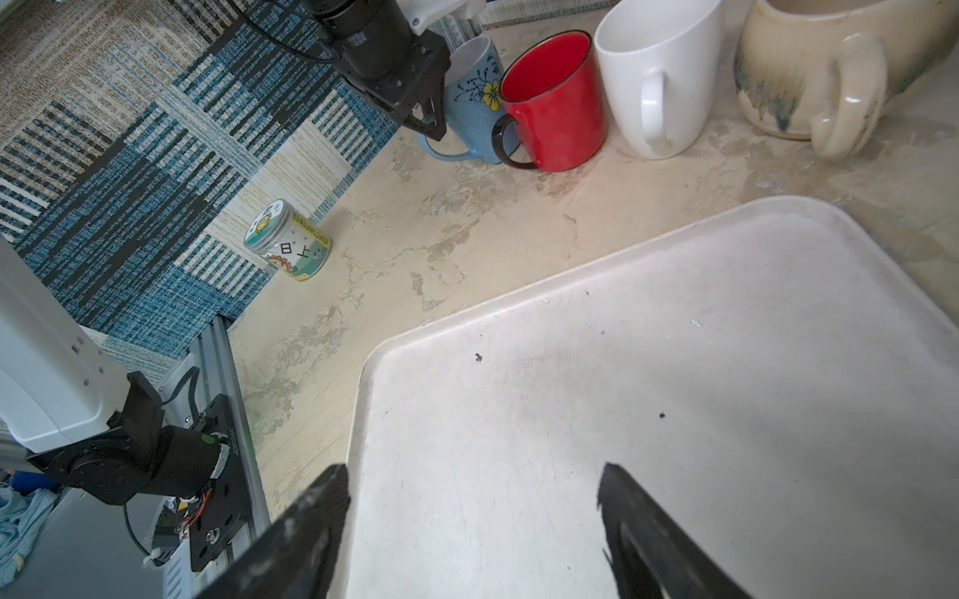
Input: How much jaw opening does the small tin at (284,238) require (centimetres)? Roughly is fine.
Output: approximately 7 centimetres
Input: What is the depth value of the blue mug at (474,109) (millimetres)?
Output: approximately 348 millimetres
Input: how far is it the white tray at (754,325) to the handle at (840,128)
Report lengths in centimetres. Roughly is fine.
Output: approximately 11 centimetres
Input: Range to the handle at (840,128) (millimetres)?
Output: approximately 178 millimetres
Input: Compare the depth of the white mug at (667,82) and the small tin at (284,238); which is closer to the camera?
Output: the white mug
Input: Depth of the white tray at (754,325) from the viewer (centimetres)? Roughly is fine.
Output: approximately 20 centimetres
